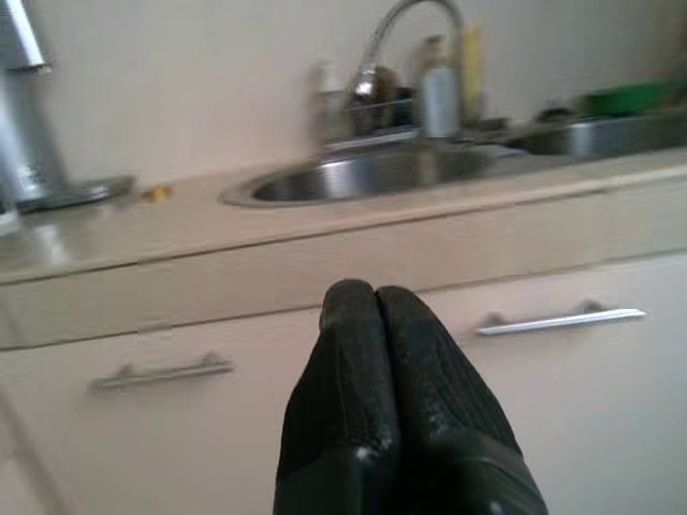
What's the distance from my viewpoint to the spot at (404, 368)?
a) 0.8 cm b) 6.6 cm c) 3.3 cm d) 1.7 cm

b)

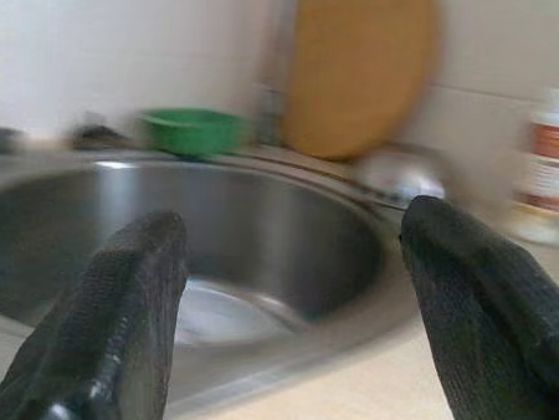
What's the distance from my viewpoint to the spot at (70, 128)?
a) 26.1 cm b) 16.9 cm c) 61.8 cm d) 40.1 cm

c)

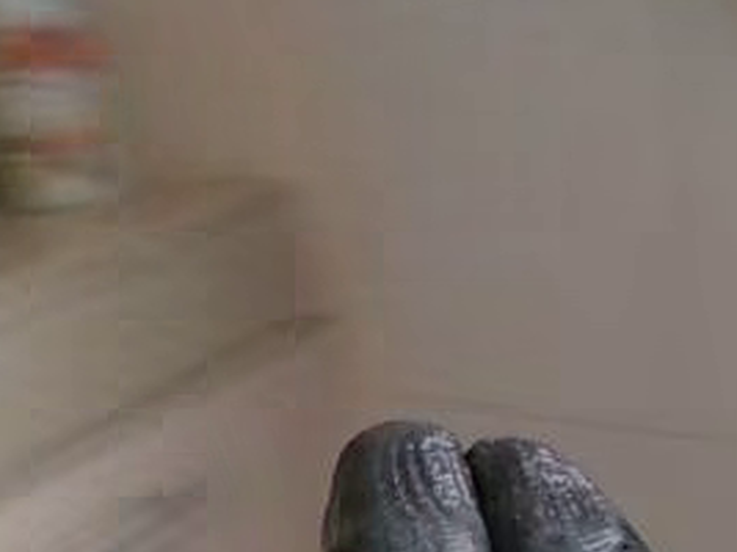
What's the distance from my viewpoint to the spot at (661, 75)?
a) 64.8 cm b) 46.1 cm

b)

